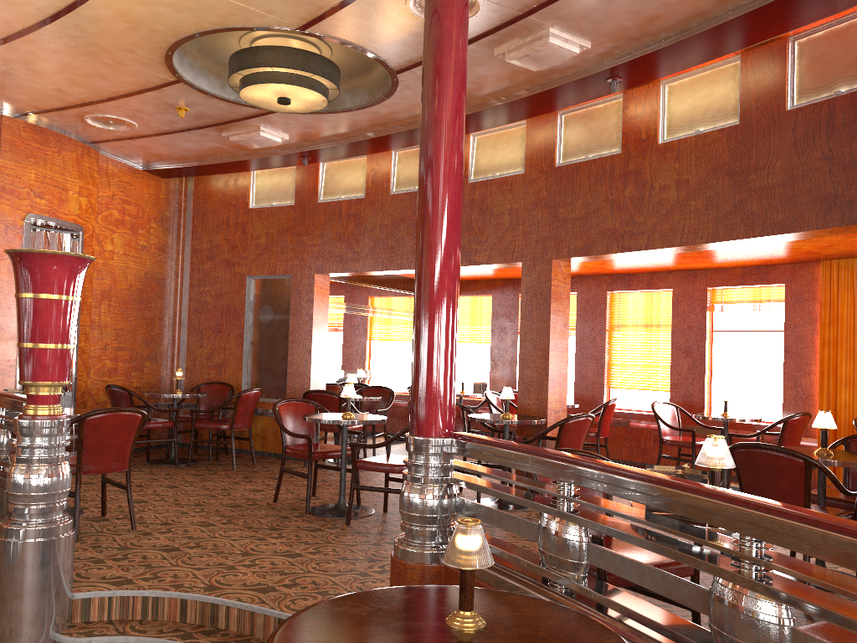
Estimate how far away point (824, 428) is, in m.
4.24
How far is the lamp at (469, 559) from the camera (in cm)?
181.7
